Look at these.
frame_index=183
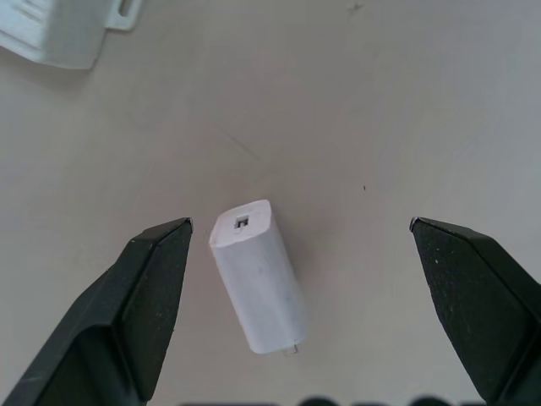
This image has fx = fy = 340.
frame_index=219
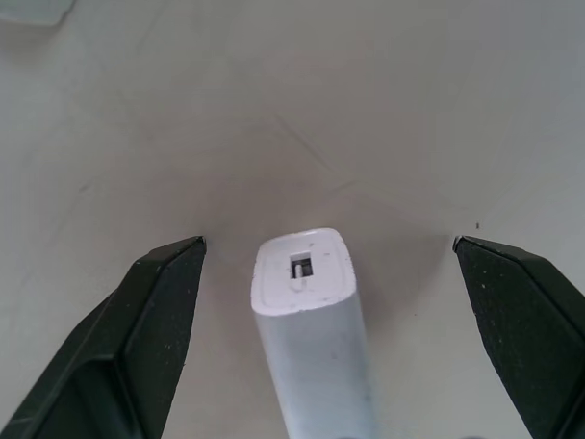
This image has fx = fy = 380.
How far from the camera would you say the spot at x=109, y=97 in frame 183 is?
About 124 millimeters

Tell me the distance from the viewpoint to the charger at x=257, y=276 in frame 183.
About 119 millimeters

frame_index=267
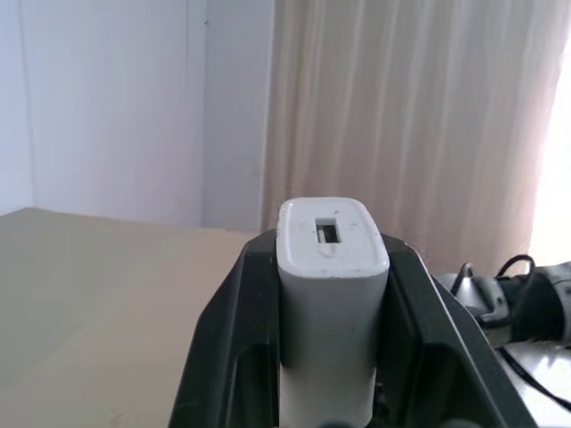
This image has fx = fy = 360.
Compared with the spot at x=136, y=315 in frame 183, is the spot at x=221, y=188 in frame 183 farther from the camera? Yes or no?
Yes

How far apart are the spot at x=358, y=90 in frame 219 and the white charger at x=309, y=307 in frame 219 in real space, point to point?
About 54 millimeters

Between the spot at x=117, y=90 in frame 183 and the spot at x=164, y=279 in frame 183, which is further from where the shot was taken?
The spot at x=117, y=90 in frame 183

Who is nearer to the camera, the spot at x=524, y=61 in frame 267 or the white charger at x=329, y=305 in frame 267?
The white charger at x=329, y=305 in frame 267

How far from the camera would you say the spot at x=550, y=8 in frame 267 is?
About 1211 millimeters

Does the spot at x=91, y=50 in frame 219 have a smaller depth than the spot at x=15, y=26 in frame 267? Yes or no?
Yes

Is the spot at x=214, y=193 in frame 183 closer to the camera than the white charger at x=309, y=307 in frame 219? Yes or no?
No

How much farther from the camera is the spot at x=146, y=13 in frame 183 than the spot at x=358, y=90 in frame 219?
21 millimeters

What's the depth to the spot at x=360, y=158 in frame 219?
About 100 millimeters

